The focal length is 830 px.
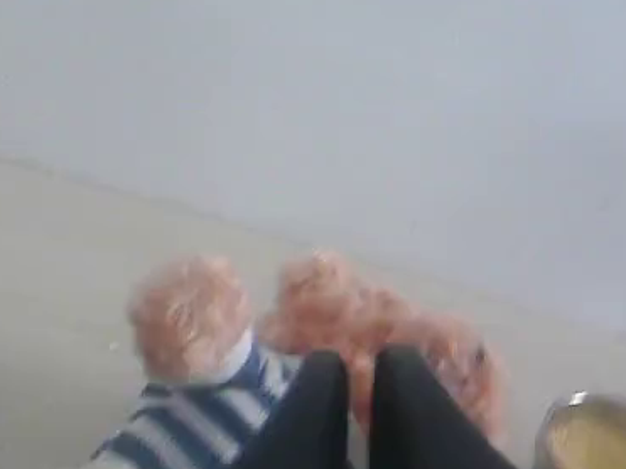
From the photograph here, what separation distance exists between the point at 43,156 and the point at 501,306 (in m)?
0.406

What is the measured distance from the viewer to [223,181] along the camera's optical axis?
69.4 cm

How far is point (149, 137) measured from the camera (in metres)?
0.681

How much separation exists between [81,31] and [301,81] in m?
0.169

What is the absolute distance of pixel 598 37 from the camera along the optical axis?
0.614 m

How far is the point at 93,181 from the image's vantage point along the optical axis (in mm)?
705

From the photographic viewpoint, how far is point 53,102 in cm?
67.3

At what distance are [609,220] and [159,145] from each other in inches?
14.89

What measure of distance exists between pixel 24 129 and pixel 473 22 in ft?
1.199

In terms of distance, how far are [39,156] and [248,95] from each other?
18.2cm

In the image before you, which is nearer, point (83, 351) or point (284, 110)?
point (83, 351)

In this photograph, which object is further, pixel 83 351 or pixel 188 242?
pixel 188 242

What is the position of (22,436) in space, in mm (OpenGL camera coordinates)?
(-142, -99, -423)

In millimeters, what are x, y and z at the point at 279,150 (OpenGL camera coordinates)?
(-27, 68, -678)

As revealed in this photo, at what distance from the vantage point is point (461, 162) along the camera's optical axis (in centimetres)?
67.0

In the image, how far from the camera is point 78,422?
1.448 feet

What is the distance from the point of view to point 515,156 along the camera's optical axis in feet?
2.180

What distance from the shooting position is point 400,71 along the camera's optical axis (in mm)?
638

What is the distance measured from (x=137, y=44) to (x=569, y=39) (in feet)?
1.077

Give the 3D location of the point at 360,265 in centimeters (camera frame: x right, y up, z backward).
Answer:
(4.0, -2.7, -70.6)
